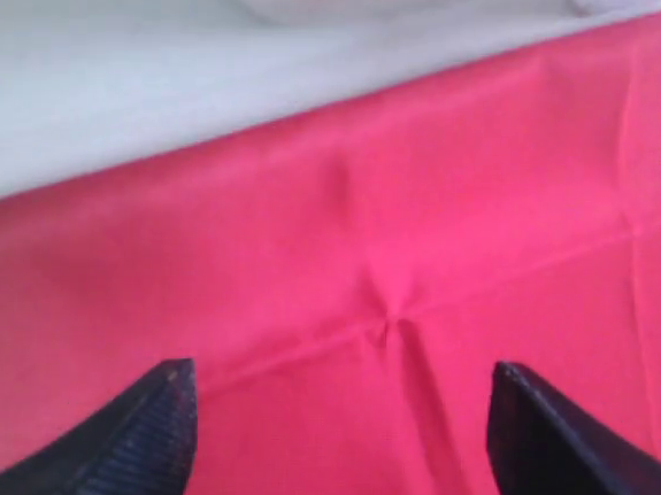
Camera-to-cloth near x=368, y=230 range? approximately 302 millimeters
Within 40 millimeters, is the end effector aimed at the cloth near x=368, y=230? (yes/no) yes
